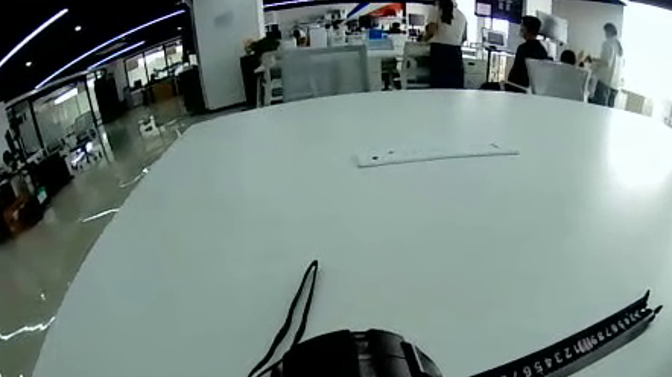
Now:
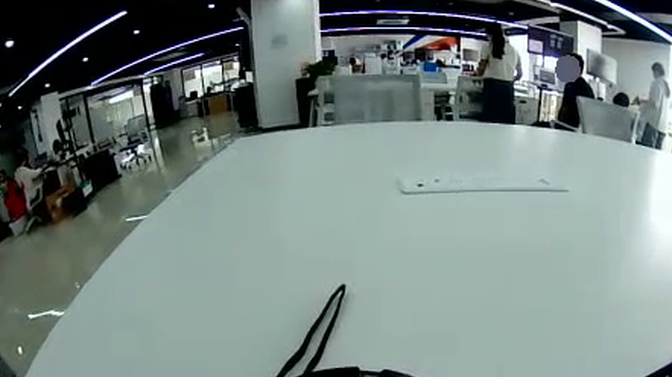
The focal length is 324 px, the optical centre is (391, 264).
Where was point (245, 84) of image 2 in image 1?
[189, 67]
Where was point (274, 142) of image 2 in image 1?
[227, 126]
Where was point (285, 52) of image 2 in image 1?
[228, 31]
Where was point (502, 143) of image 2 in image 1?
[453, 109]
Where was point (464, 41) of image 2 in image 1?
[410, 6]
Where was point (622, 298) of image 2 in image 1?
[573, 252]
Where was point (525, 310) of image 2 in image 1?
[483, 269]
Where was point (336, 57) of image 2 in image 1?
[280, 31]
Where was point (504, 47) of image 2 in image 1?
[452, 12]
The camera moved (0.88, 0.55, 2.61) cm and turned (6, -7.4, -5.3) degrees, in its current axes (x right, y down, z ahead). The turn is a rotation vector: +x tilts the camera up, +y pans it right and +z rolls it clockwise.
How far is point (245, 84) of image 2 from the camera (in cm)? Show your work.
Match in image 1: (189, 67)
Lens distortion: too large to triangulate
Depth ~ 481.8 cm
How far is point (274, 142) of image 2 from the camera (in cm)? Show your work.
Match in image 1: (227, 126)
Lens distortion: too large to triangulate
Depth ~ 80.6 cm
